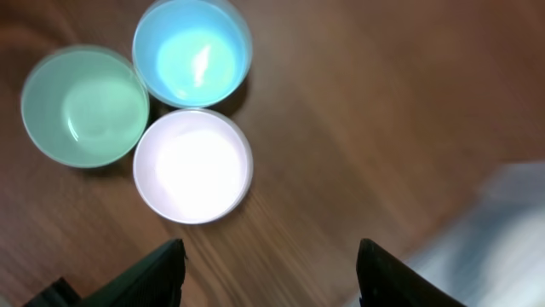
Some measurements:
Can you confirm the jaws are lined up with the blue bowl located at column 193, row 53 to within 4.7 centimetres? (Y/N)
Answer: N
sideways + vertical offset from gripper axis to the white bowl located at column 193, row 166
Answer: Move the gripper 9.5 centimetres left and 8.7 centimetres down.
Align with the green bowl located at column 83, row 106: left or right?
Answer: Left!
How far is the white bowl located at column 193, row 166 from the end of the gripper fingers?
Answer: That's about 25.5 centimetres.
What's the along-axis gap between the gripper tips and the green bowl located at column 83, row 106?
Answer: Close to 23.7 centimetres.
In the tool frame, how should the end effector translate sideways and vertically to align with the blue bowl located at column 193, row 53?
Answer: The sideways and vertical offset from the gripper's axis to the blue bowl located at column 193, row 53 is 9.6 centimetres left and 3.5 centimetres up.
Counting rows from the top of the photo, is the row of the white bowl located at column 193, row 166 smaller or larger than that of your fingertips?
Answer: The row number is smaller for the white bowl located at column 193, row 166.
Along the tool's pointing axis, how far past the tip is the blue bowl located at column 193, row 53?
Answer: Still 28.3 centimetres.
